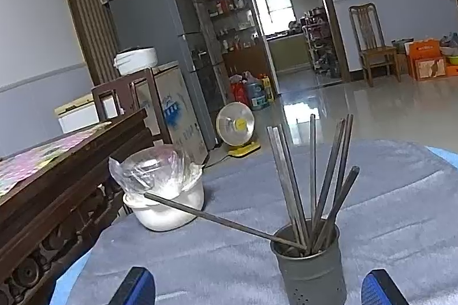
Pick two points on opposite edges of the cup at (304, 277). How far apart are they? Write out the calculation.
True span ≈ 7.0 cm
Edge pixels: (283, 283), (342, 268)
Apparent span = √((342 - 283)² + (283 - 268)²) = 61 px
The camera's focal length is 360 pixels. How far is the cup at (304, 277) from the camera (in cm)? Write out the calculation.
Distance from the camera = focal length · true span / apparent span = 360 · 7.0 / 61 = 41.3 cm
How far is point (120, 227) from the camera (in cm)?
79.1
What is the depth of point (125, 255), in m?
0.667
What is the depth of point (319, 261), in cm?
36.8
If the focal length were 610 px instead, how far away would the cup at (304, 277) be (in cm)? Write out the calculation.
Distance from the camera = focal length · true span / apparent span = 610 · 7.0 / 61 = 70.0 cm
